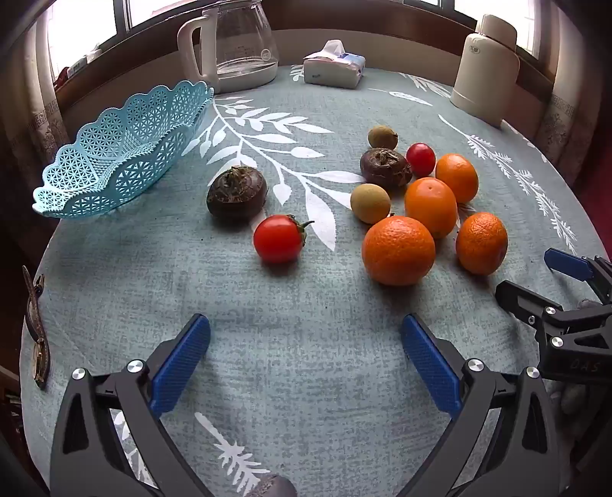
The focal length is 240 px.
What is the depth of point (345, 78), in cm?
31.2
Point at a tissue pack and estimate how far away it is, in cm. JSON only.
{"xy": [330, 66], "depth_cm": 30.1}
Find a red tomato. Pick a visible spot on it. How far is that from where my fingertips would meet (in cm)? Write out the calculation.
Where the fingertips would meet: pixel (303, 312), depth ~ 13.1 cm
Red tomato: pixel (279, 239), depth ~ 12.1 cm
Ahead = object depth - fingertip depth = 12.1 - 13.1 = -1.0 cm
Right of the fingertips ~ -1.2 cm
Down from the fingertips ~ -4.1 cm
Straight-line distance = sqrt(ahead**2 + right**2 + down**2) = sqrt((-1.0)**2 + (-1.2)**2 + (-4.1)**2) = 4.4 cm
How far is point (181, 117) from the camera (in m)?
0.215
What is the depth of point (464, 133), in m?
0.242
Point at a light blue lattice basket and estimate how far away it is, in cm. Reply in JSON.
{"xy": [119, 154], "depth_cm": 21.1}
